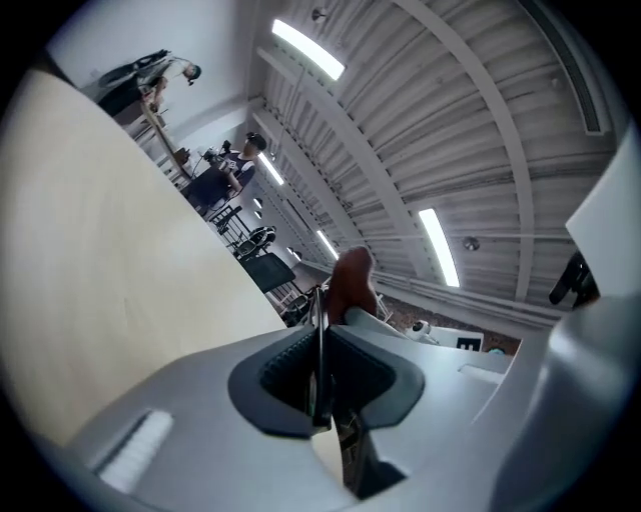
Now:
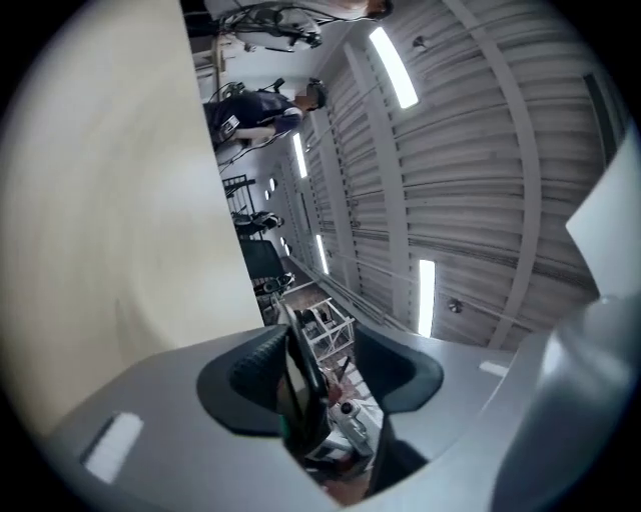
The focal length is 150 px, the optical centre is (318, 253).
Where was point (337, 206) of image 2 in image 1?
[323, 197]
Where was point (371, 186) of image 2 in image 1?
[345, 164]
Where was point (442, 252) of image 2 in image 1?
[437, 197]
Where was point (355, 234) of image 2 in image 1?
[351, 215]
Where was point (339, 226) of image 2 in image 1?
[333, 214]
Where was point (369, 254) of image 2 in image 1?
[372, 228]
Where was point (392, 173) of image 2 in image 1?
[358, 143]
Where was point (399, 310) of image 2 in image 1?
[421, 270]
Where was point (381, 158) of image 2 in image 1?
[341, 135]
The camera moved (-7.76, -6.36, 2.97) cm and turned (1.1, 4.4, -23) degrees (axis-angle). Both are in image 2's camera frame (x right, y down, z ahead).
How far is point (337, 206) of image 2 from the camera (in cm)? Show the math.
Same point in image 1: (323, 197)
Lens distortion: small
Corrected for the turn = (323, 197) rotated by (-1.1, -4.4, 23) degrees = (332, 205)
Parallax in x = 332 - 337 = -5 px, too small to triangulate
Depth: about 356.9 cm
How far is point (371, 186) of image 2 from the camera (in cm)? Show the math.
Same point in image 1: (345, 164)
Lens distortion: too large to triangulate
Depth: about 272.8 cm
